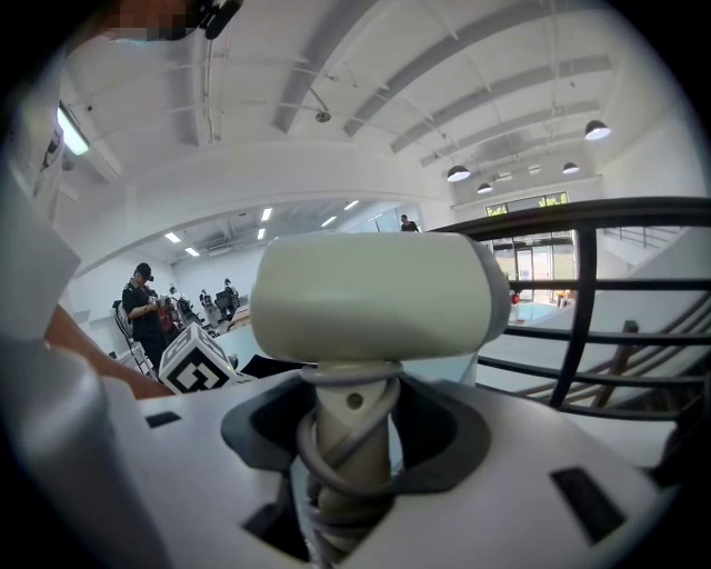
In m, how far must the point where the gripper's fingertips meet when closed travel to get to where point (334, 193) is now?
3.415

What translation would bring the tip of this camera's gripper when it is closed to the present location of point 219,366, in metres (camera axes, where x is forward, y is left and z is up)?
(0.048, 0.154, -0.040)

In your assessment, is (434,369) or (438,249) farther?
(434,369)

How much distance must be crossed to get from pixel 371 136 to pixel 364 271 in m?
4.758

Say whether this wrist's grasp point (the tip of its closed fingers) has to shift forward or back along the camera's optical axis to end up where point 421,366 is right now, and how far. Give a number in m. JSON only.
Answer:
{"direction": "forward", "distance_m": 0.215}

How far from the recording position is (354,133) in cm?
295.0

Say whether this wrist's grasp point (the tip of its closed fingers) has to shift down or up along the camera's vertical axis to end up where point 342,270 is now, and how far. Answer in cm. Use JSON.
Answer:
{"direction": "up", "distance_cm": 6.1}

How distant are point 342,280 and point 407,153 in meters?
5.691

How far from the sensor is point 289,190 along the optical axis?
2.442 meters

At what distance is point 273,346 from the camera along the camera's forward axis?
3.11 inches

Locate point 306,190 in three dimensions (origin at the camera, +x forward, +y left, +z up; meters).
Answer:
(2.610, 0.868, 1.673)

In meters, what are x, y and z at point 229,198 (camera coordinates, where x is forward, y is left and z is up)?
(1.927, 1.838, 1.288)

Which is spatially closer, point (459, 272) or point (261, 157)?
point (459, 272)

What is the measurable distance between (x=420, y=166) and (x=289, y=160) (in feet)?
14.611

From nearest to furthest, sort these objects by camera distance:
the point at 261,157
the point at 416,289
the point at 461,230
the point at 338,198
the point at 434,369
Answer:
the point at 416,289 < the point at 434,369 < the point at 461,230 < the point at 261,157 < the point at 338,198

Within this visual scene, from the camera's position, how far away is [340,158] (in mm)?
3009

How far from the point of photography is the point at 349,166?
3134mm

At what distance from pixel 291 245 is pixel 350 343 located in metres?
0.058

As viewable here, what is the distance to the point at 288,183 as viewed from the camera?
2.429 metres

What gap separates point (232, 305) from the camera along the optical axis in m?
4.033

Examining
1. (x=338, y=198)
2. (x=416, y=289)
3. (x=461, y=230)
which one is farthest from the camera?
(x=338, y=198)

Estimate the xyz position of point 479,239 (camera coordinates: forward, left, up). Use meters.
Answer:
(0.494, -0.425, 0.165)

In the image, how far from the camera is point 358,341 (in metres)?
0.078

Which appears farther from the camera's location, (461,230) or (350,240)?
(461,230)

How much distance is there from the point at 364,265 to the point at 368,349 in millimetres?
41

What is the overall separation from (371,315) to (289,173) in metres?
3.259

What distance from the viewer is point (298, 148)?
2477 millimetres
